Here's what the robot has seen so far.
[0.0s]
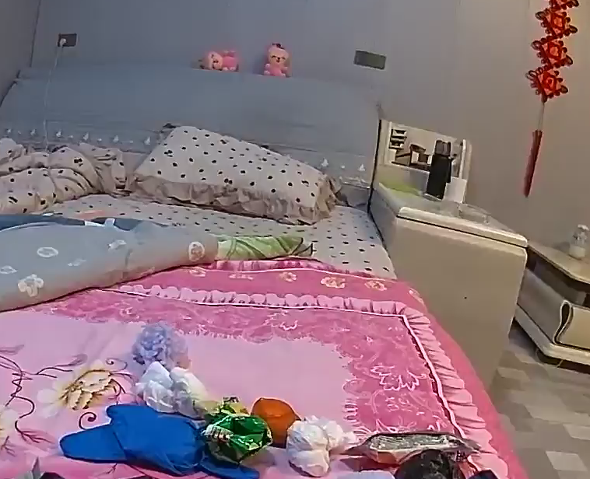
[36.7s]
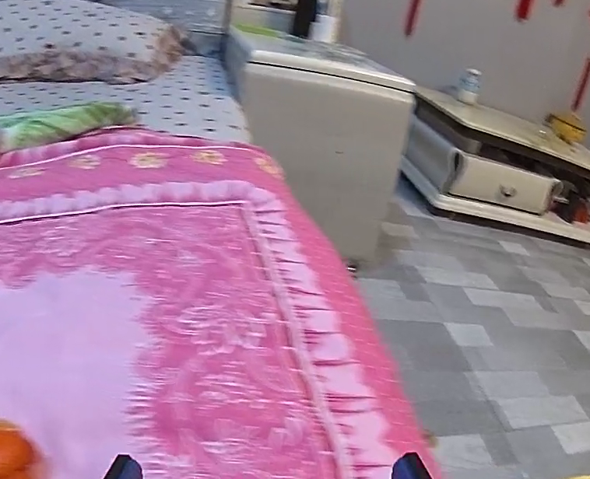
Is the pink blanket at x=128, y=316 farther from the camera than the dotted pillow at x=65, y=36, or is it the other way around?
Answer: the dotted pillow
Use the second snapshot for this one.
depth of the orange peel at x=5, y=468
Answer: ~0.20 metres
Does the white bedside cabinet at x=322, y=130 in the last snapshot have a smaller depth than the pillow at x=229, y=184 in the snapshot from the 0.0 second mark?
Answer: yes
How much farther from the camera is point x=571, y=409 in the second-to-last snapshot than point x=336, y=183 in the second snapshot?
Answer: 0.29 metres
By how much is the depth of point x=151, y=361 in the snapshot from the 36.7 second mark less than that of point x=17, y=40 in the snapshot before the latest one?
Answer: 1.98 metres
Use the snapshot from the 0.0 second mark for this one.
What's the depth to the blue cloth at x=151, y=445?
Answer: ~0.36 metres
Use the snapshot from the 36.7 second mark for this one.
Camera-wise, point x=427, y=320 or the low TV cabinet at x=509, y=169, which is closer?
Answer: point x=427, y=320
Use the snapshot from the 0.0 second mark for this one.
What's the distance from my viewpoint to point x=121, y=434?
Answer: ~0.37 metres
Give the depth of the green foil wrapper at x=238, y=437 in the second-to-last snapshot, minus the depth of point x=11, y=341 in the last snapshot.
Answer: 0.05 metres
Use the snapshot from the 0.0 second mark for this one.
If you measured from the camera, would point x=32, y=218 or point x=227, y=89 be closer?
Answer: point x=32, y=218
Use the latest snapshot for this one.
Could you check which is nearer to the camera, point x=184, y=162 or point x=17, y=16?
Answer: point x=184, y=162
